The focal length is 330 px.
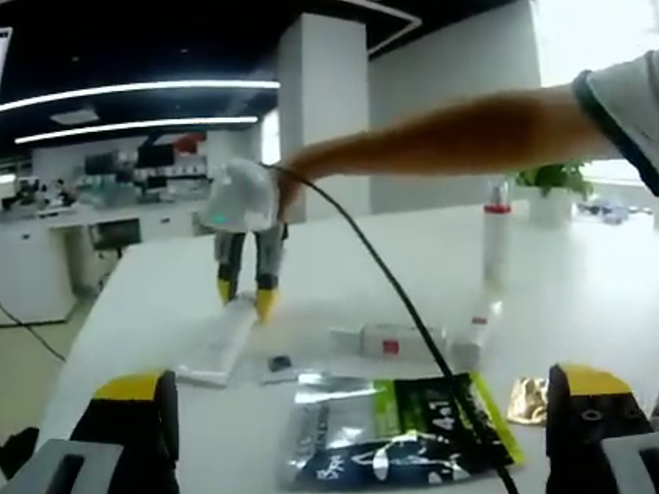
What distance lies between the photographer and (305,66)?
8.921 feet

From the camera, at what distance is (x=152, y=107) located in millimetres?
4606

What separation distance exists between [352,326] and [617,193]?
2485mm

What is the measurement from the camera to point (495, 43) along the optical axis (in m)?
2.28

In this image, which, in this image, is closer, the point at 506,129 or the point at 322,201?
the point at 506,129

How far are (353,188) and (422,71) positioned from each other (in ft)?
4.91

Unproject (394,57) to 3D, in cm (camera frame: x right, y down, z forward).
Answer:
(73.6, -221.2, 338.3)

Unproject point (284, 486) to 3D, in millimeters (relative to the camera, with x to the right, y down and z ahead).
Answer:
(-29, 141, 157)

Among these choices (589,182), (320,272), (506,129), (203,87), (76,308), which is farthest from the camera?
(203,87)

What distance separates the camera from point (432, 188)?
329.4 cm

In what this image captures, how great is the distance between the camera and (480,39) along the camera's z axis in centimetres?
239.3

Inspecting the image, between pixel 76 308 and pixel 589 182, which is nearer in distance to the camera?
pixel 589 182

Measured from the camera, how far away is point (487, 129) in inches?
11.30

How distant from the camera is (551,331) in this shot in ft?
0.98

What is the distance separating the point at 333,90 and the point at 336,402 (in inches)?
121.08

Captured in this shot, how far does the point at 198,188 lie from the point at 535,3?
4.88 meters

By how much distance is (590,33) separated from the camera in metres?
1.55

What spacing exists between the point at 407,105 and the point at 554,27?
1864mm

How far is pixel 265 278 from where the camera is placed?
39.5 centimetres

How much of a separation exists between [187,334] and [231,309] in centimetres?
6.6

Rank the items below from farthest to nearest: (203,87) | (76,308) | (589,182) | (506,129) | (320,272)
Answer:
(203,87), (76,308), (589,182), (320,272), (506,129)

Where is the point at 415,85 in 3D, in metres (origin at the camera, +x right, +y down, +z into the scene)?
(0.910, -1.744, 3.214)

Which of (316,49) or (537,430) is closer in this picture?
(537,430)
